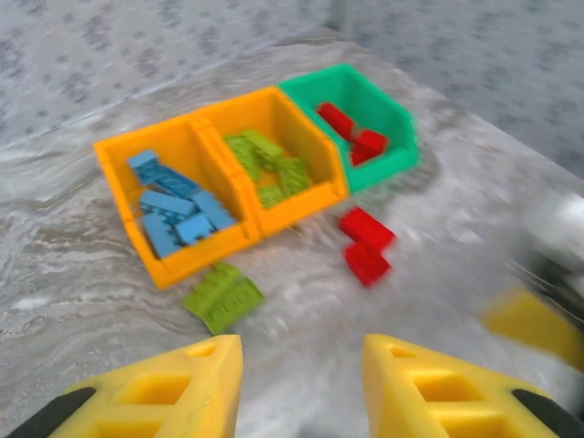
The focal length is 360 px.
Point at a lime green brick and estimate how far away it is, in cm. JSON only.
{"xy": [242, 148], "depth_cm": 47.1}
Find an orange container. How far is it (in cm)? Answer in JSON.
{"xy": [175, 139], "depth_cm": 44.3}
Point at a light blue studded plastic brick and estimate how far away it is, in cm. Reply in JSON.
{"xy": [195, 228], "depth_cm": 36.4}
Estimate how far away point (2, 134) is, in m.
0.501
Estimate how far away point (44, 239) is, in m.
0.415
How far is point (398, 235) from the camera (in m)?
0.446
